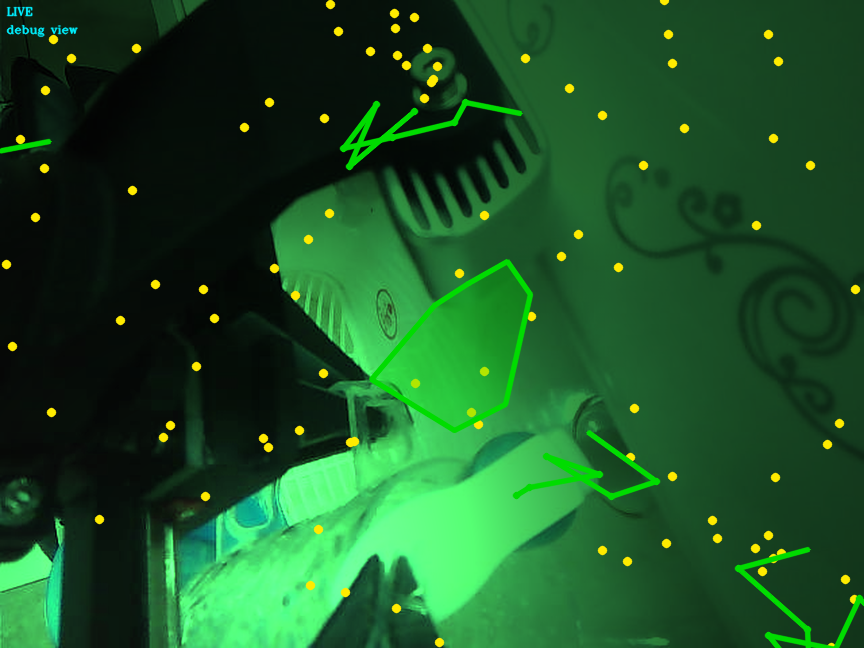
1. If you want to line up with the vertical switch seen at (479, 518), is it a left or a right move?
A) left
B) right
B
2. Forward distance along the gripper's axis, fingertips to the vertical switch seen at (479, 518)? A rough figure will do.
11 mm
